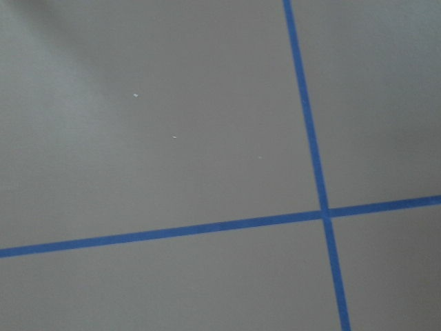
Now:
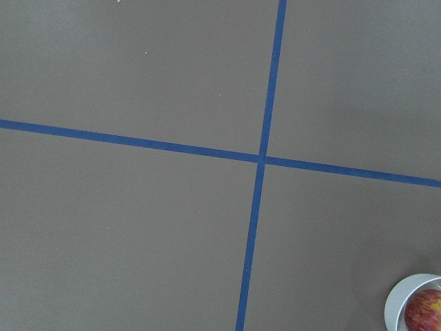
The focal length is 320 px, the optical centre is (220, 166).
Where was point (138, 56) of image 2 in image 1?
[169, 142]
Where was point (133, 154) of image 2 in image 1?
[189, 243]
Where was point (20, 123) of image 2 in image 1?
[70, 241]
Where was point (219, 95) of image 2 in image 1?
[261, 159]
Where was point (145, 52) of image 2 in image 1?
[175, 136]
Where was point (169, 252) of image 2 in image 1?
out of view
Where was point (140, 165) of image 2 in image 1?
[199, 253]
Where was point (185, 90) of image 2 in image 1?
[225, 164]
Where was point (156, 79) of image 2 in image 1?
[193, 161]
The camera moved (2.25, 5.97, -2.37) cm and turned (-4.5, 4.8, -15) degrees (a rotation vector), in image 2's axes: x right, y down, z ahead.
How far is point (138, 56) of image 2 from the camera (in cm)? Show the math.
In image 1: (169, 142)
Lens distortion: small
Corrected for the turn = (169, 142) rotated by (4.5, -4.8, 15) degrees = (152, 100)
Parallax in y = 100 - 56 = 44 px
Pixels from centre = 100 - 166 = -66 px
Depth = (focal length × move down - pixels from centre × move ahead) / parallax = (320 × 5.97 - (-66) × (-2.37)) / 44 = (1910.4 - 156.42) / 44 = 1753.98 / 44 = 39.9 cm
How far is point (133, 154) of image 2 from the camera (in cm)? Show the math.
In image 1: (189, 243)
Lens distortion: small
Corrected for the turn = (189, 243) rotated by (4.5, -4.8, 15) degrees = (147, 204)
Parallax in y = 204 - 154 = 50 px
Pixels from centre = 204 - 166 = 38 px
Depth = (focal length × move down - pixels from centre × move ahead) / parallax = (320 × 5.97 - 38 × (-2.37)) / 50 = (1910.4 - (-90.06)) / 50 = 2000.46 / 50 = 40.0 cm
